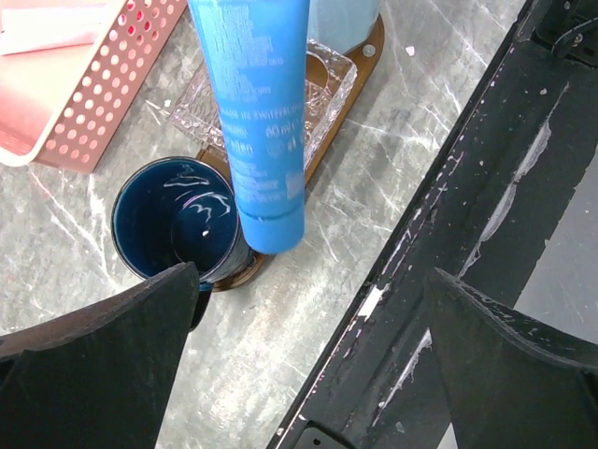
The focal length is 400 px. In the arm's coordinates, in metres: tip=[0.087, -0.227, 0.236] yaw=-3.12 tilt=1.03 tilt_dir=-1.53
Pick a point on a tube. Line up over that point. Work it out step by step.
Tube: pixel (253, 112)
Spot straight below the gripper: (325, 282)
Offset right in the image ≈ -0.019 m
Offset up in the image ≈ 0.052 m
Image right, in the arm's axes = (cos(yaw), sin(yaw)) = (cos(-3.12), sin(-3.12)) = (-1.000, -0.022)
Image up, in the arm's axes = (-sin(yaw), cos(yaw)) = (0.022, -1.000)
Move = offset right * image right + offset up * image up = -0.019 * (-1.000, -0.022) + 0.052 * (0.022, -1.000) = (0.020, -0.052) m
New position = tip + move = (0.087, -0.227) + (0.020, -0.052) = (0.107, -0.279) m
Length of the move = sqrt(0.020^2 + (-0.052)^2) = 0.056 m
Lined up before moving (within 0.02 m)? 0.056 >= 0.02, so no
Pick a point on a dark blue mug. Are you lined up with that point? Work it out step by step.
Dark blue mug: pixel (176, 220)
Spot straight below the gripper: (325, 282)
Offset right in the image ≈ -0.128 m
Offset up in the image ≈ 0.050 m
Image right, in the arm's axes = (cos(yaw), sin(yaw)) = (cos(-3.12), sin(-3.12)) = (-1.000, -0.022)
Image up, in the arm's axes = (-sin(yaw), cos(yaw)) = (0.022, -1.000)
Move = offset right * image right + offset up * image up = -0.128 * (-1.000, -0.022) + 0.050 * (0.022, -1.000) = (0.129, -0.047) m
New position = tip + move = (0.087, -0.227) + (0.129, -0.047) = (0.216, -0.274) m
Length of the move = sqrt(0.129^2 + (-0.047)^2) = 0.137 m
Lined up (within 0.02 m)? 0.137 >= 0.02, so no
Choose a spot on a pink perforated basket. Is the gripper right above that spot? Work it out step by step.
Pink perforated basket: pixel (90, 103)
Spot straight below the gripper: (325, 282)
Offset right in the image ≈ -0.203 m
Offset up in the image ≈ 0.148 m
Image right, in the arm's axes = (cos(yaw), sin(yaw)) = (cos(-3.12), sin(-3.12)) = (-1.000, -0.022)
Image up, in the arm's axes = (-sin(yaw), cos(yaw)) = (0.022, -1.000)
Move = offset right * image right + offset up * image up = -0.203 * (-1.000, -0.022) + 0.148 * (0.022, -1.000) = (0.206, -0.144) m
New position = tip + move = (0.087, -0.227) + (0.206, -0.144) = (0.293, -0.371) m
Length of the move = sqrt(0.206^2 + (-0.144)^2) = 0.251 m
Lined up (within 0.02 m)? 0.251 >= 0.02, so no
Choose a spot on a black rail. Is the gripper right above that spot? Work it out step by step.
Black rail: pixel (491, 186)
Spot straight below the gripper: (325, 282)
Offset right in the image ≈ 0.153 m
Offset up in the image ≈ 0.089 m
Image right, in the arm's axes = (cos(yaw), sin(yaw)) = (cos(-3.12), sin(-3.12)) = (-1.000, -0.022)
Image up, in the arm's axes = (-sin(yaw), cos(yaw)) = (0.022, -1.000)
Move = offset right * image right + offset up * image up = 0.153 * (-1.000, -0.022) + 0.089 * (0.022, -1.000) = (-0.151, -0.092) m
New position = tip + move = (0.087, -0.227) + (-0.151, -0.092) = (-0.064, -0.319) m
Length of the move = sqrt((-0.151)^2 + (-0.092)^2) = 0.177 m
Lined up (within 0.02 m)? 0.177 >= 0.02, so no
